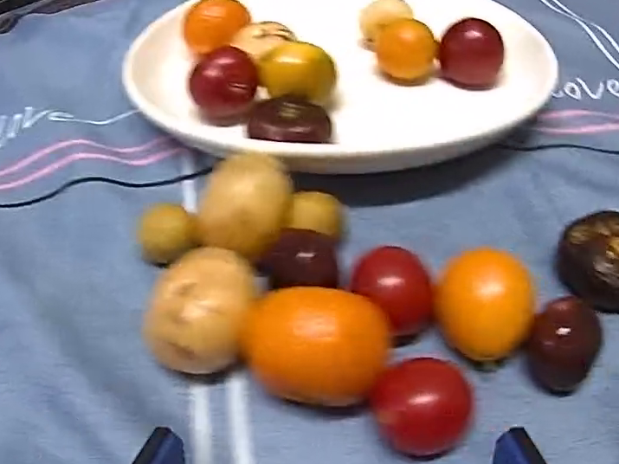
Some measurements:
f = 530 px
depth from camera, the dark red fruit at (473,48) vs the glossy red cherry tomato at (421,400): farther
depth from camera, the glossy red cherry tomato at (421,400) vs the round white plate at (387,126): closer
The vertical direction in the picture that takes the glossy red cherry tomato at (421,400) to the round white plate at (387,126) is up.
